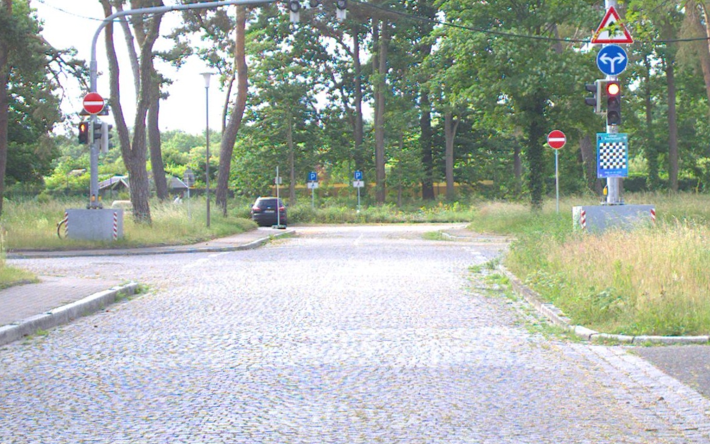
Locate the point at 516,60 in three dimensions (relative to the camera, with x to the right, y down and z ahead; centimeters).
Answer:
(525, -523, 6673)

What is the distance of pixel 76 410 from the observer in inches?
559

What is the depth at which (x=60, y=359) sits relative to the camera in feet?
62.0

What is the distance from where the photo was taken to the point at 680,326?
20.9 m

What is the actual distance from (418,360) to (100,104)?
39.8 meters

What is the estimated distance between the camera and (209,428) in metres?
12.7

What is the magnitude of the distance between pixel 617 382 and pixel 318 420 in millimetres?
3846

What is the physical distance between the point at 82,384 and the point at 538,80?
51.5 meters

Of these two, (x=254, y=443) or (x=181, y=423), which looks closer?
(x=254, y=443)

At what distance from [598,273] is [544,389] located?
993 cm

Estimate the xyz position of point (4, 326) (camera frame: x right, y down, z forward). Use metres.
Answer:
(-3.80, 1.12, 22.33)

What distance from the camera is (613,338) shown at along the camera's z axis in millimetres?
21281

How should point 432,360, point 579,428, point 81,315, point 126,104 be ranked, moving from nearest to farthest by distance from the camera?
point 579,428 < point 432,360 < point 81,315 < point 126,104

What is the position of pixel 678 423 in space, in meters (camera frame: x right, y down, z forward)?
(2.15, 1.33, 13.61)

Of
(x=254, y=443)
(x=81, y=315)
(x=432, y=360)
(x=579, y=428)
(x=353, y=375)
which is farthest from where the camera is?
(x=81, y=315)

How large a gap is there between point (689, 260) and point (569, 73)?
43927 millimetres

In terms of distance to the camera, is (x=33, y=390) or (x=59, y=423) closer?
(x=59, y=423)

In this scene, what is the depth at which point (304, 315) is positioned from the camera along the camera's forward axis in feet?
79.3

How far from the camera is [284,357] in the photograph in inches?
716

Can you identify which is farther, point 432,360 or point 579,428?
point 432,360

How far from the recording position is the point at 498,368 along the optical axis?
17.0m

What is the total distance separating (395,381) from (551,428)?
2.87 meters

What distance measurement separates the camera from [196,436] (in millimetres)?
12437
